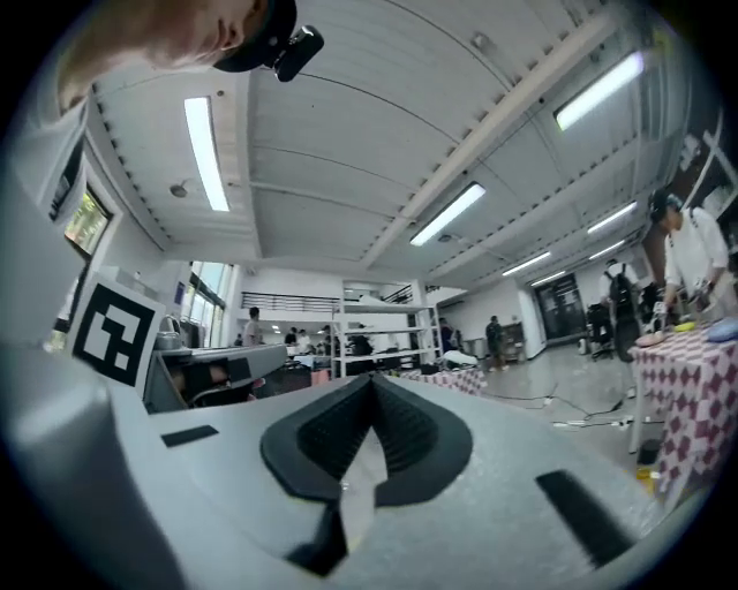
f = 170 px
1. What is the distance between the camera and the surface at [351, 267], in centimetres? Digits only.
352.9
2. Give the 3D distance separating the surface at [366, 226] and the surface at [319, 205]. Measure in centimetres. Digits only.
77.7
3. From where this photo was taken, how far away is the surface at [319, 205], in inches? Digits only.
82.3
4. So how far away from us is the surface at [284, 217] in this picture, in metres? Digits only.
2.184
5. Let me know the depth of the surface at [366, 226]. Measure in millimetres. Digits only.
2578
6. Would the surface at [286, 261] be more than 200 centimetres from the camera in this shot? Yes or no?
yes
